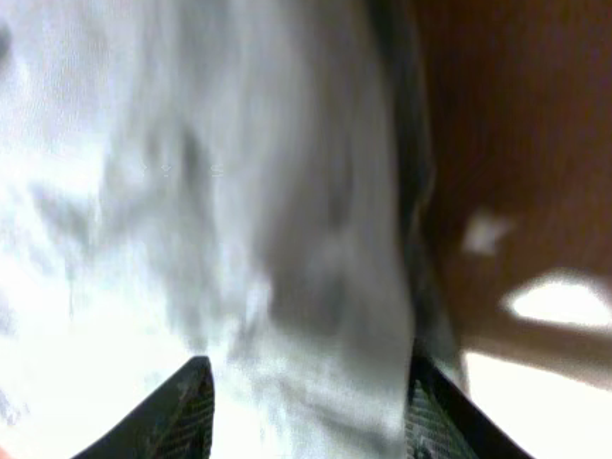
Relative to the camera, the point at 577,389 sits at a depth of 3.5 in.
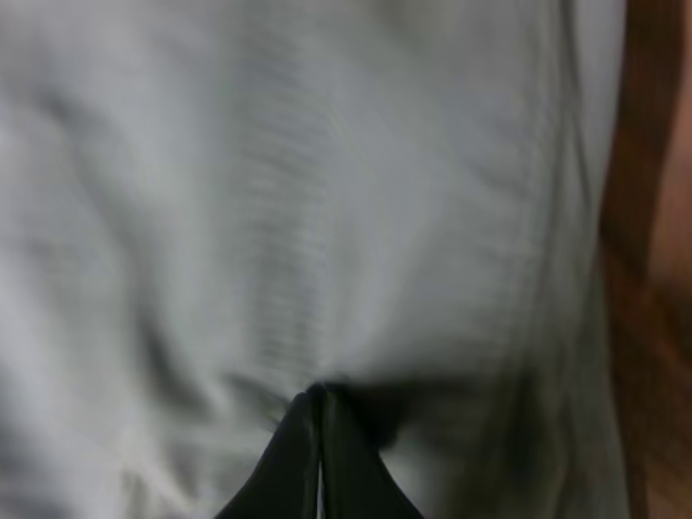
Relative to the camera, the point at 531,332 sits at a depth of 4.1 in.
